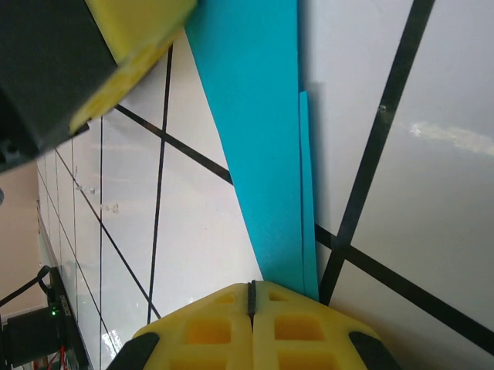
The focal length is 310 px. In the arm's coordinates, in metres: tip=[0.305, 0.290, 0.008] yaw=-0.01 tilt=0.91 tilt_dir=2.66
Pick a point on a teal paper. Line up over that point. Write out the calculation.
Teal paper: pixel (242, 42)
Going straight down, the gripper lands at: (268, 294)
Offset right in the image ≈ -0.003 m
Offset up in the image ≈ 0.077 m
Image right, in the arm's axes = (cos(yaw), sin(yaw)) = (cos(-0.01), sin(-0.01)) = (1.000, -0.010)
Image up, in the arm's axes = (-sin(yaw), cos(yaw)) = (0.010, 1.000)
Move = offset right × image right + offset up × image up = -0.003 × (1.000, -0.010) + 0.077 × (0.010, 1.000) = (-0.002, 0.077) m
Target = tip + move = (0.305, 0.290) + (-0.002, 0.077) = (0.303, 0.367) m
Distance to move = √((-0.002)² + 0.077²) = 0.077 m
Lined up before moving (within 0.02 m)? 0.077 ≥ 0.02, so no
